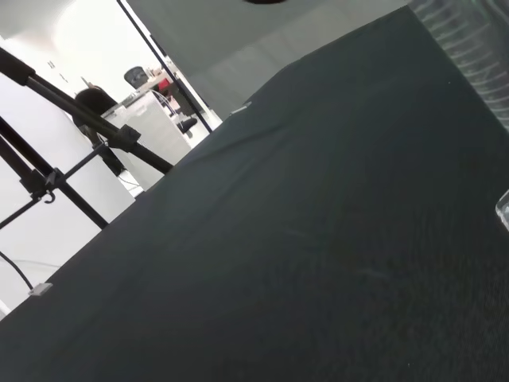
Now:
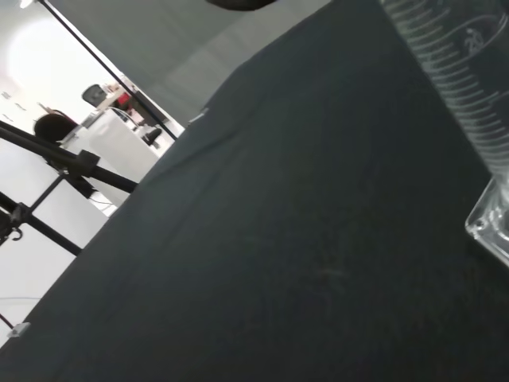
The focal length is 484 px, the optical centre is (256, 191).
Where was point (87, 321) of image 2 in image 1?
[111, 289]
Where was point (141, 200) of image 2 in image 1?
[177, 180]
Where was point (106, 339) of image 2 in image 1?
[129, 309]
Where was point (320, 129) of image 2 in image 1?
[373, 132]
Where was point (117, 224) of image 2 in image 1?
[149, 201]
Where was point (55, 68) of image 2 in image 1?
[103, 45]
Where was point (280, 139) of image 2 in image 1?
[328, 138]
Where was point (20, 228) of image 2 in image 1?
[53, 191]
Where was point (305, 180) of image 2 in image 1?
[354, 180]
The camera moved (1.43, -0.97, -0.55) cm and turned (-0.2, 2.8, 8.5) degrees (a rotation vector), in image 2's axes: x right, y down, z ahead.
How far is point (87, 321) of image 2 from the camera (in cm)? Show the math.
Match in image 1: (111, 289)
Lens distortion: small
With the camera's turn undone = (111, 289) rotated by (0.2, -2.8, -8.5) degrees = (101, 311)
Shift in x = 101 - 87 = 14 px
Pixels from centre = 101 - 256 = -155 px
Depth = (focal length * move right - pixels from centre * move ahead) / shift = (484 * 1.43 - (-155) * (-0.55)) / 14 = (692.12 - 85.25) / 14 = 606.87 / 14 = 43.3 cm
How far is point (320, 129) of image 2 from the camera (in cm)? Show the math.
Match in image 1: (373, 132)
Lens distortion: small
With the camera's turn undone = (373, 132) rotated by (0.2, -2.8, -8.5) degrees = (338, 116)
Shift in x = 338 - 320 = 18 px
Pixels from centre = 338 - 256 = 82 px
Depth = (focal length * move right - pixels from centre * move ahead) / shift = (484 * 1.43 - 82 * (-0.55)) / 18 = (692.12 - (-45.1)) / 18 = 737.22 / 18 = 41.0 cm
